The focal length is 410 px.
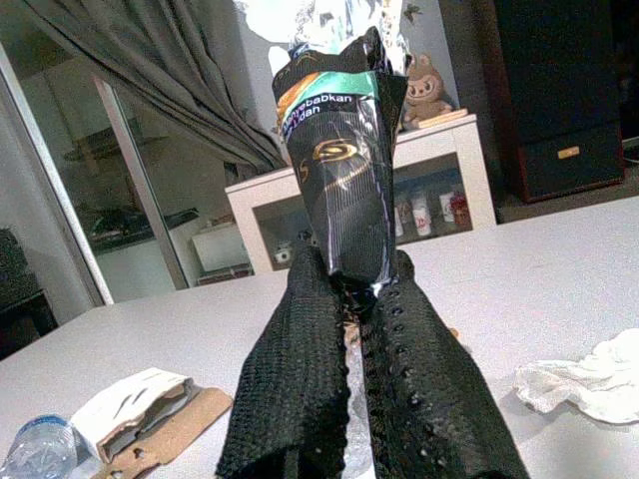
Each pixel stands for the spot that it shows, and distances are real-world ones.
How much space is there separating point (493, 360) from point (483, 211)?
792 mm

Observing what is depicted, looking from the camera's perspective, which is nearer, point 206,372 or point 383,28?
point 383,28

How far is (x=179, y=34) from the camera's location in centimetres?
129.4

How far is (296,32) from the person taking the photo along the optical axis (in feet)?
0.440

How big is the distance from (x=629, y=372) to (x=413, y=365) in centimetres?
29.4

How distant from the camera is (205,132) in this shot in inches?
55.53

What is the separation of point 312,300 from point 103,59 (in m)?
1.570

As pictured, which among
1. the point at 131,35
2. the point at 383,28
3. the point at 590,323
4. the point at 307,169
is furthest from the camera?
the point at 131,35

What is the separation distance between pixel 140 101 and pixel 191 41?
276 mm

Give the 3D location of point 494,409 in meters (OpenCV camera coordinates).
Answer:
(0.027, 0.027, 0.062)

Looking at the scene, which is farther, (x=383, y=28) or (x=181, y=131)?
(x=181, y=131)

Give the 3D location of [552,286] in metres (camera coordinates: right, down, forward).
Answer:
(0.249, 0.056, 0.428)

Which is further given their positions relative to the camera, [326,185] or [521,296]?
[521,296]

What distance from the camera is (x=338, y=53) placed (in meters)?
0.125

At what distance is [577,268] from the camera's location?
0.450 meters

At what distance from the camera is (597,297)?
0.383m

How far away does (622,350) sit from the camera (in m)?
0.292

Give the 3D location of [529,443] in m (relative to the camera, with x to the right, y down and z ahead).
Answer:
(0.132, 0.131, 0.251)

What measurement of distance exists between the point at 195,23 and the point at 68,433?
1.295m

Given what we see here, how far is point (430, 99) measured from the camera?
1.245m

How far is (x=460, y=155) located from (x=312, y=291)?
3.416 feet

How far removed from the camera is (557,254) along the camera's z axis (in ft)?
1.647

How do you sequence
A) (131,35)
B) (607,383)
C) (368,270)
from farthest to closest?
(131,35)
(607,383)
(368,270)
